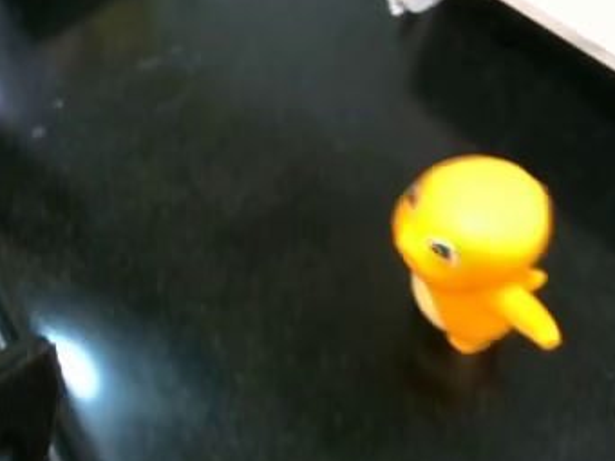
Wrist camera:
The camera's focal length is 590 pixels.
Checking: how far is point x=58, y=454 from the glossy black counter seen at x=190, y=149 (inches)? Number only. 9
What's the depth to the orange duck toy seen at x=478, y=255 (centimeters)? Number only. 26
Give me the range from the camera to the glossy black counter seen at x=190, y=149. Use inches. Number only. 18
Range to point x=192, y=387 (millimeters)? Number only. 362
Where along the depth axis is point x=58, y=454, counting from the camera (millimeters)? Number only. 346
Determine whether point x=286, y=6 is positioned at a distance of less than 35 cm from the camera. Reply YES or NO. NO
